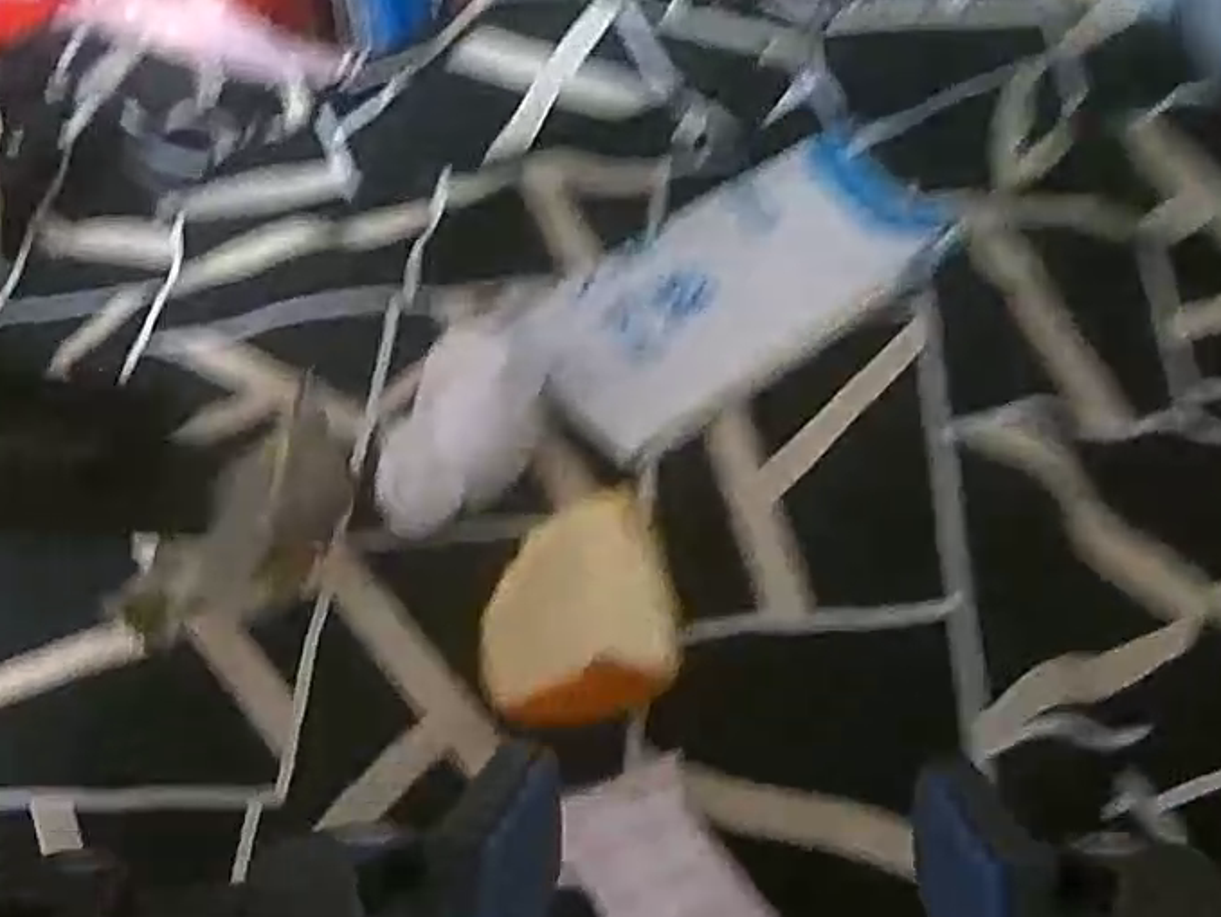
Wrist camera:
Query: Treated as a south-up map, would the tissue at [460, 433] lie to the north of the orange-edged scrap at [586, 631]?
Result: no
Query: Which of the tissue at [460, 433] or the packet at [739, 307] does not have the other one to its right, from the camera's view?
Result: the packet
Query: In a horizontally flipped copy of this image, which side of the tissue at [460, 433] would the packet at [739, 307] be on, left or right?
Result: left
